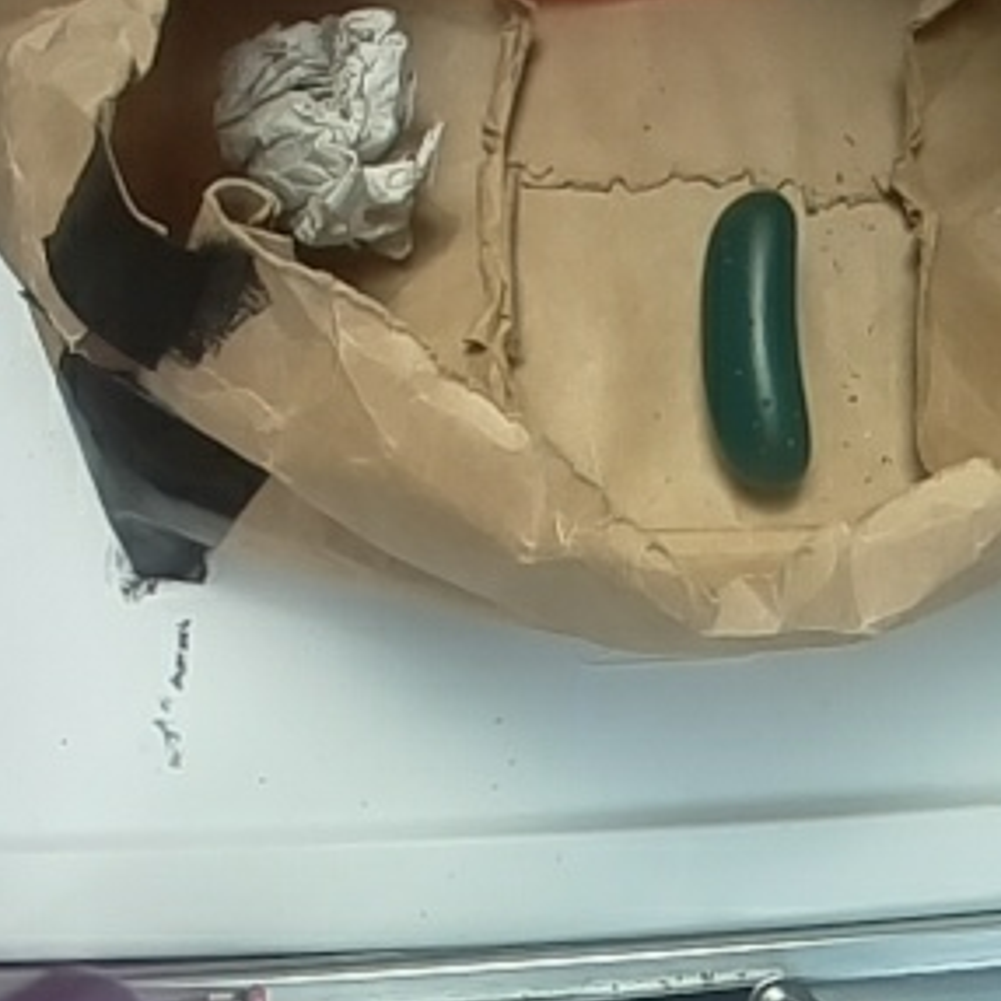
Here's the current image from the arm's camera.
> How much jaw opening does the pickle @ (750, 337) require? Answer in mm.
24 millimetres
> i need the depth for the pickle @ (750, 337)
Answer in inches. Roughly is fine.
11 inches
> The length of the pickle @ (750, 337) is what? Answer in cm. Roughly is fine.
7 centimetres
